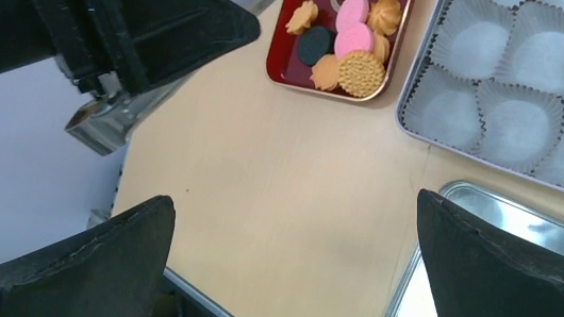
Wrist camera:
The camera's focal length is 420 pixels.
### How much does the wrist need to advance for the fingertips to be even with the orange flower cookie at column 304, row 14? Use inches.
13.1 in

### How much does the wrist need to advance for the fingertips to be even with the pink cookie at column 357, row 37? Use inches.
10.5 in

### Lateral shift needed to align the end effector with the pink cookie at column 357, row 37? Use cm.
5.4 cm right

